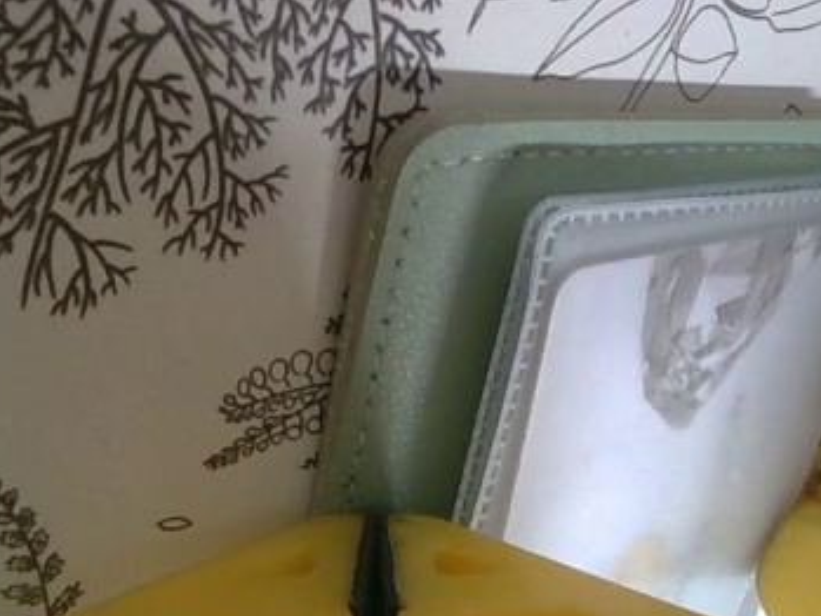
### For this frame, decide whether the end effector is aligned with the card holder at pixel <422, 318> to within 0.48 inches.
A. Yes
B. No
B

